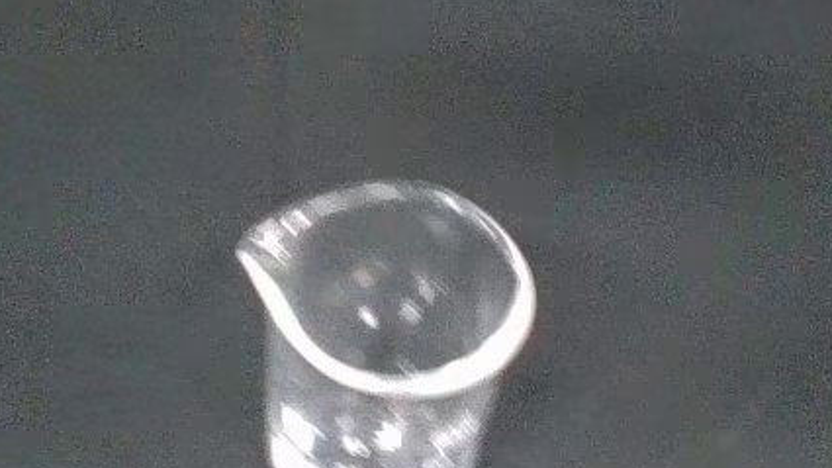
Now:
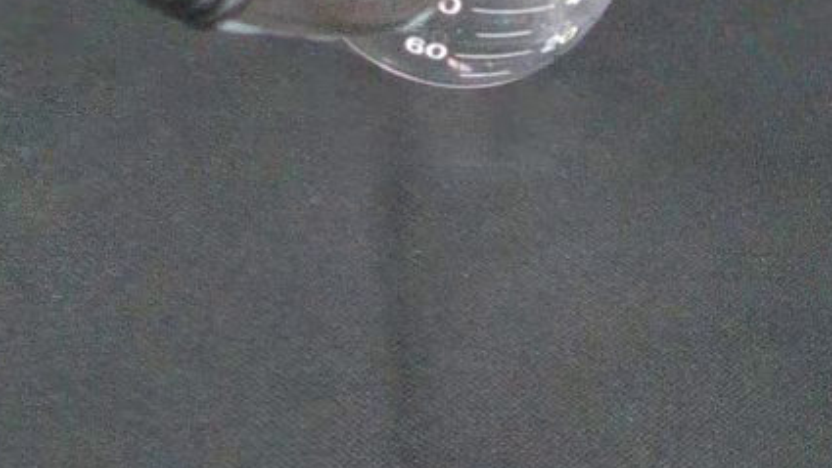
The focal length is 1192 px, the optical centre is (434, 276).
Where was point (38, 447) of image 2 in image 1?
out of view
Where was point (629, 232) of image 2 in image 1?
out of view
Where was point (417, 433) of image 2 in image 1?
out of view
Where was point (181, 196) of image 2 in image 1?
out of view
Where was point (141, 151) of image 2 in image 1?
out of view
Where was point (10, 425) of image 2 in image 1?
out of view
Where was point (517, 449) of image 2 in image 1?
out of view
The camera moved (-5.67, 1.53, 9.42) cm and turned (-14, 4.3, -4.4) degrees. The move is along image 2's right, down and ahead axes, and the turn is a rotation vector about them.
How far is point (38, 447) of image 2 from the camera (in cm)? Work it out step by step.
In image 1: out of view, so can't triangulate
Depth by eye ≈ 16.5 cm
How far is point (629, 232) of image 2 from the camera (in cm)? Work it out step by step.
In image 1: out of view, so can't triangulate
Depth by eye ≈ 19.9 cm
